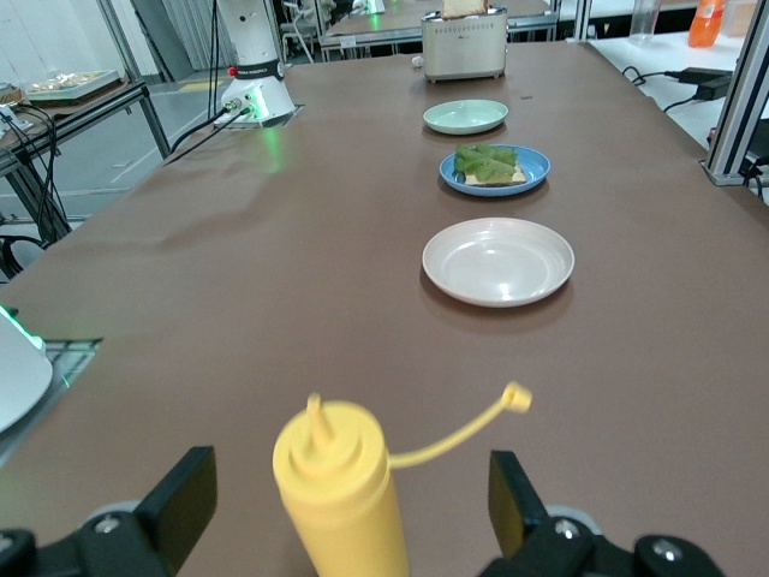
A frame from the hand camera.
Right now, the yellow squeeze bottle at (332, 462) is 75 mm from the gripper tips.
